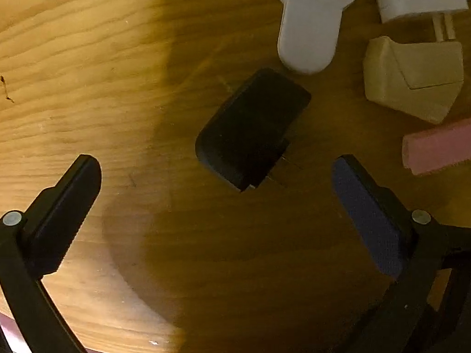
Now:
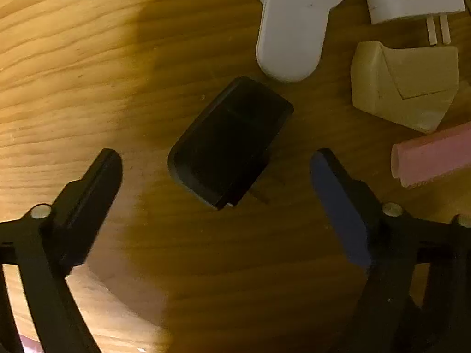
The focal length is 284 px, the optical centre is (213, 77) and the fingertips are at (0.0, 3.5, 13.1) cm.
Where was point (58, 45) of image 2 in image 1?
[90, 40]
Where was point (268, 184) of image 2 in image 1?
[286, 170]
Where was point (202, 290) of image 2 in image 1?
[220, 277]
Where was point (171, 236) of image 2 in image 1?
[193, 222]
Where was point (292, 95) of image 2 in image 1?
[309, 85]
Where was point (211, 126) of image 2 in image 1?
[235, 111]
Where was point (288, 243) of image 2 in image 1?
[304, 230]
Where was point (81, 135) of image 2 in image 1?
[113, 125]
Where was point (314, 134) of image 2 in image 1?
[330, 124]
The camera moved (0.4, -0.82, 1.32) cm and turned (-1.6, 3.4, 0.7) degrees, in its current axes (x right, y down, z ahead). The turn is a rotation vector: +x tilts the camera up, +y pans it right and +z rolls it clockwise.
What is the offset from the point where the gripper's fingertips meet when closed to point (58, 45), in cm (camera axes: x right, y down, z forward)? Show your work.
In image 1: (90, 40)
Lens distortion: too large to triangulate
Depth ≈ 14.7 cm
Right of the camera ≈ -9.0 cm
Down from the camera ≈ -1.8 cm
From the fingertips = (right, down, depth) - fingertips = (-9.0, -1.8, 14.7) - (0.0, 3.5, 13.1) = (-9.0, -5.3, 1.6) cm
Would closing now pinch that exact spot? no
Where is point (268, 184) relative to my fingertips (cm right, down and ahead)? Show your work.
In image 1: (286, 170)
Lens distortion: small
With the camera's turn undone = (286, 170) rotated by (1.6, -3.4, -0.7) degrees = (269, 159)
Parallax in y = 159 - 184 = -25 px
Pixels from centre = 159 - 77 = 82 px
Depth = (focal length × move down - pixels from centre × move ahead) / parallax = (284 × (-0.82) - 82 × 1.32) / (-25) = (-232.88 - 108.24) / (-25) = -341.12 / (-25) = 13.6 cm
Right of the camera ≈ 2.8 cm
Down from the camera ≈ 5.5 cm
From the fingertips = (right, down, depth) - fingertips = (2.8, 5.5, 13.6) - (0.0, 3.5, 13.1) = (2.8, 2.0, 0.5) cm
Would closing now pinch that exact spot? no
